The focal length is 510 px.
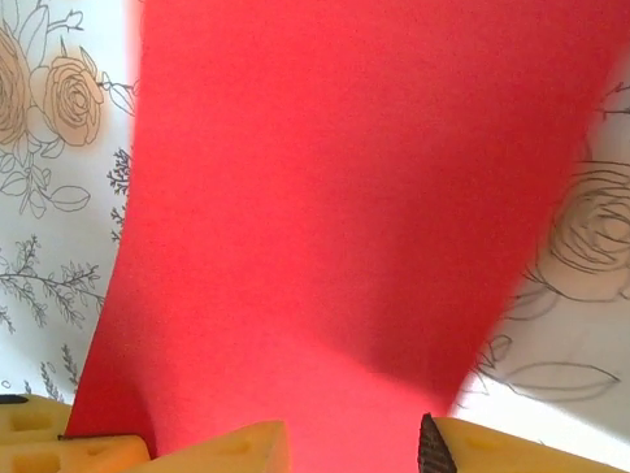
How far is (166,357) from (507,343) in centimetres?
9.0

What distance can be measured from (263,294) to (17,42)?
0.118 meters

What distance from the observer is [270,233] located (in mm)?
122

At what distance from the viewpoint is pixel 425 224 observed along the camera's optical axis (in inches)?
4.05

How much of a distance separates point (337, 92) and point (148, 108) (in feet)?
0.182

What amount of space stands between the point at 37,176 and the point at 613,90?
0.171 m

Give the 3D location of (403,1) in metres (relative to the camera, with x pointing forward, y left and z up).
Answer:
(0.097, -0.017, 0.045)

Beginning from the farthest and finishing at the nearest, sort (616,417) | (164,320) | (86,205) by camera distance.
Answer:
1. (86,205)
2. (164,320)
3. (616,417)

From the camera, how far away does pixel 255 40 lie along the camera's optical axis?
0.378 ft

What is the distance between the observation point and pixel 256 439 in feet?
0.261

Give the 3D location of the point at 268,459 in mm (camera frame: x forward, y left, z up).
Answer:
(73, 7, -32)

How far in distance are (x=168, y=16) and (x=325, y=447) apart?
11.4 centimetres

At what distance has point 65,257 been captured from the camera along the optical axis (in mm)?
176

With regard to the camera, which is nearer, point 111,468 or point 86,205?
point 111,468

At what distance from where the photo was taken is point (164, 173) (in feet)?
0.441

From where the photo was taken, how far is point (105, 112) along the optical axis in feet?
0.495

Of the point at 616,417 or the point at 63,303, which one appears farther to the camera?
the point at 63,303

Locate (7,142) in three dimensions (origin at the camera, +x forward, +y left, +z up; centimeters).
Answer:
(18.1, 10.5, 3.2)

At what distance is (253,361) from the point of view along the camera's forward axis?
0.428 ft

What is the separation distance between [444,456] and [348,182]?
5.8cm

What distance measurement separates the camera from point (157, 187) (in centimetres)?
13.6

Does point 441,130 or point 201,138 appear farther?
point 201,138

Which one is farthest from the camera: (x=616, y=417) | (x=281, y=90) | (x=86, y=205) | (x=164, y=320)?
(x=86, y=205)
